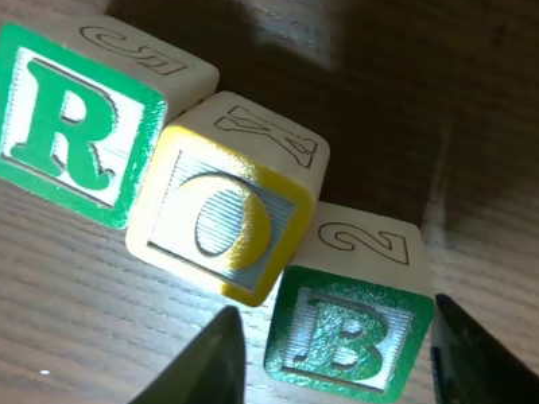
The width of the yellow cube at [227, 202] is 1.2 inches.
